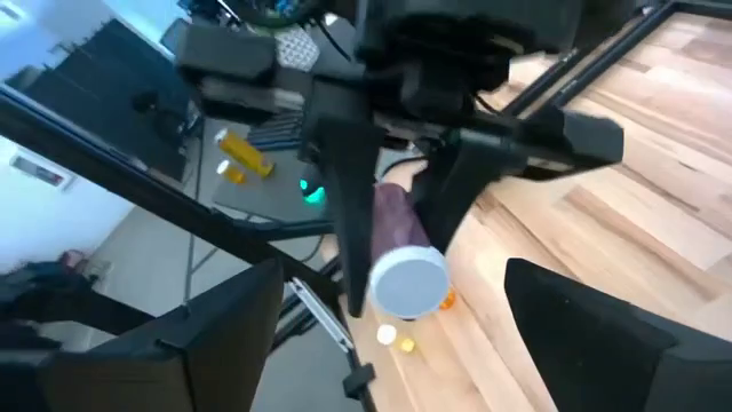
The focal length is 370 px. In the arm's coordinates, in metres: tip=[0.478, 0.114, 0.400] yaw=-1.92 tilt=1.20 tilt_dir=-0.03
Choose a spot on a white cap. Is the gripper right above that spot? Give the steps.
White cap: pixel (410, 283)
Spot straight below the gripper: (442, 305)
Gap right in the image ≈ -0.006 m
Gap up in the image ≈ 0.006 m
Image right, in the arm's axes = (cos(yaw), sin(yaw)) = (cos(-1.92), sin(-1.92)) = (-0.342, -0.940)
Image up, in the arm's axes = (-sin(yaw), cos(yaw)) = (0.940, -0.342)
Move = gap right × image right + gap up × image up = -0.006 × (-0.342, -0.940) + 0.006 × (0.940, -0.342) = (0.008, 0.004) m
New position = tip + move = (0.478, 0.114) + (0.008, 0.004) = (0.486, 0.118) m
Distance to move = √(0.008² + 0.004²) = 0.009 m
Lined up (within 0.02 m)? 0.009 < 0.02, so yes
